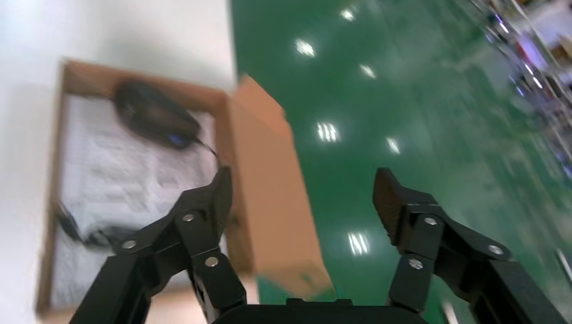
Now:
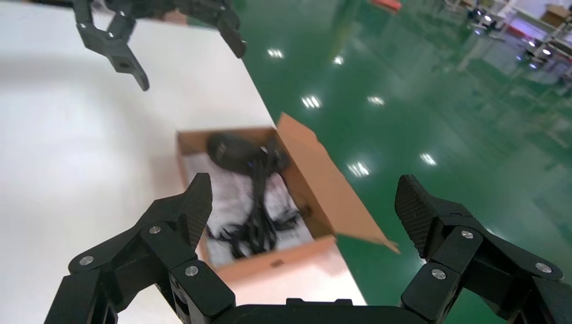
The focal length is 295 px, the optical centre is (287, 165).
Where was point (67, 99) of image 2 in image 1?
out of view
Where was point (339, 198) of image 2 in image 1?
[281, 215]
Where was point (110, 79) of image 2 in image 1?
out of view
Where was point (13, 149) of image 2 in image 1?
out of view
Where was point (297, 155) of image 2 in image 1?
[244, 141]
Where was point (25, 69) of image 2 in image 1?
out of view
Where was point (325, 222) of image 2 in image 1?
[247, 250]
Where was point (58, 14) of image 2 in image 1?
out of view
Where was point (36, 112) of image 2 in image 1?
out of view
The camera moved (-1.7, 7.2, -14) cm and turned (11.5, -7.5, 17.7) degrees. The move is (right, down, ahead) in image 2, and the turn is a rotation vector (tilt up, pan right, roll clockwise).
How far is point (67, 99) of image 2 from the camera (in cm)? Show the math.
In image 1: out of view, so can't triangulate
Estimated depth: about 52.2 cm
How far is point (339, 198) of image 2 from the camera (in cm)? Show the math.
In image 1: (281, 215)
Lens distortion: small
Without the rotation = (281, 215) rotated by (-11.5, 7.5, -17.7) degrees = (346, 272)
Shift in y = 272 - 198 = 74 px
Pixels from centre = 272 - 165 = 107 px
Depth = (focal length * move down - pixels from centre * move ahead) / shift = (295 * 7.2 - 107 * (-14)) / 74 = (2124 - (-1498)) / 74 = 3622 / 74 = 48.9 cm
